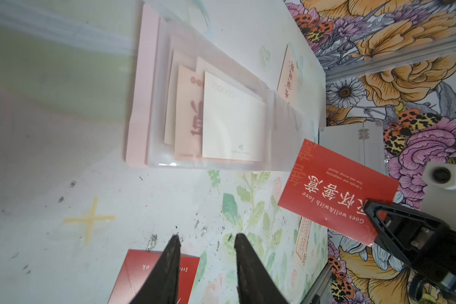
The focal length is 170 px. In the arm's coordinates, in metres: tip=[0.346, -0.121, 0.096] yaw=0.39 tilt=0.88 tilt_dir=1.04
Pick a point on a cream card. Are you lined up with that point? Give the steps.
Cream card: pixel (233, 137)
Where the gripper would land if it went straight down: (143, 207)
Offset right in the picture ≈ 0.114 m
Offset up in the picture ≈ 0.066 m
Picture right, in the arm's axes = (cos(yaw), sin(yaw)) = (cos(0.39), sin(0.39)) = (0.925, 0.380)
Picture up, in the arm's axes = (-sin(yaw), cos(yaw)) = (-0.380, 0.925)
Move = offset right × picture right + offset up × picture up = 0.114 × (0.925, 0.380) + 0.066 × (-0.380, 0.925) = (0.080, 0.104) m
Target = tip + move = (0.346, -0.121) + (0.080, 0.104) = (0.426, -0.017) m
Distance to move = √(0.080² + 0.104²) = 0.131 m
Lined up (within 0.02 m)? 0.131 ≥ 0.02, so no
